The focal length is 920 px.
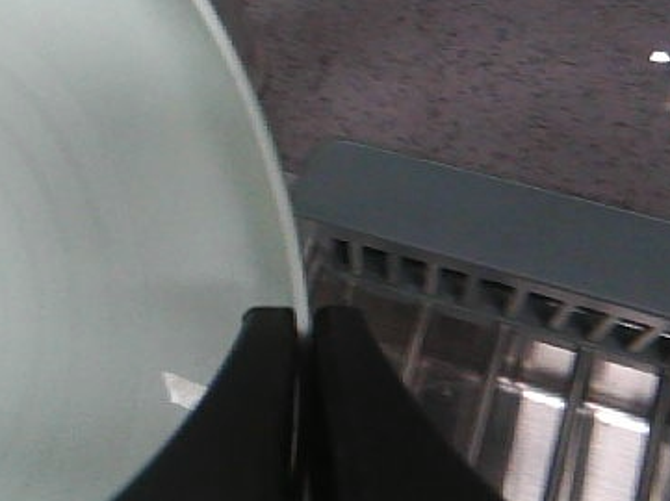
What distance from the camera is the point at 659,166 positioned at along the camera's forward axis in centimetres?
36.3

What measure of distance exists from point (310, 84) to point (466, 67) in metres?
0.07

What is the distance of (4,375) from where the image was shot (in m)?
0.16

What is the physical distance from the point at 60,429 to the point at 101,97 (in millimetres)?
55

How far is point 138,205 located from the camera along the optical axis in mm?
149

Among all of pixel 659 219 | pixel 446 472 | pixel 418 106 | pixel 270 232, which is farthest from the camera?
pixel 418 106

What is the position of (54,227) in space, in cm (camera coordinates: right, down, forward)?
(-4.7, -0.4, 15.4)

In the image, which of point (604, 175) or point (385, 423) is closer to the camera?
point (385, 423)

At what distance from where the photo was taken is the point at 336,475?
0.272 ft

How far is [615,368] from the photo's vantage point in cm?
39.5

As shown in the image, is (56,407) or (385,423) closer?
(385,423)

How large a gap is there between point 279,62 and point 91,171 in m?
0.25

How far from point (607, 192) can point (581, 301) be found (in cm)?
4.4

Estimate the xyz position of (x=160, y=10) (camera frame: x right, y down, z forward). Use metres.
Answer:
(-0.027, -0.037, 0.140)

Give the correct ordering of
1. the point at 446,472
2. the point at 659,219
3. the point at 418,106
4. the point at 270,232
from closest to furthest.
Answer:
the point at 446,472
the point at 270,232
the point at 659,219
the point at 418,106

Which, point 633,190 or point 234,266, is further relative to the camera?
point 633,190

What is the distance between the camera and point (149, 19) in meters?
0.14

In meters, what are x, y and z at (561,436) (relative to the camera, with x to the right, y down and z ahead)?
(0.088, 0.072, 0.376)

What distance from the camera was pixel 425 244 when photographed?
0.36 m

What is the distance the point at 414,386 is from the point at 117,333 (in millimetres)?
261

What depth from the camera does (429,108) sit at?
378mm

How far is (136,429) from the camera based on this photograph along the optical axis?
15.2 centimetres

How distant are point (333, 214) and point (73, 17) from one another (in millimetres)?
224
